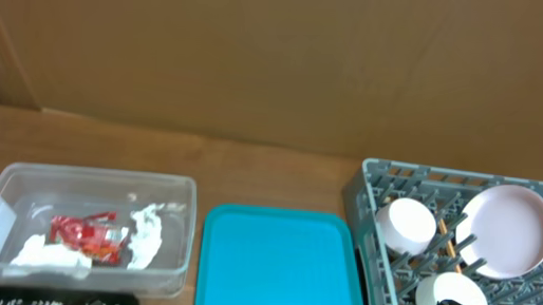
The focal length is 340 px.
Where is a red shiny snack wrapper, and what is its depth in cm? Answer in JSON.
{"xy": [91, 233], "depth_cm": 60.2}
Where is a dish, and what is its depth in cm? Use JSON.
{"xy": [508, 221], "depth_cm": 67.7}
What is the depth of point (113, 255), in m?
0.583
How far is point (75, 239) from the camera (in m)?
0.587
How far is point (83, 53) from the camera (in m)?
0.683
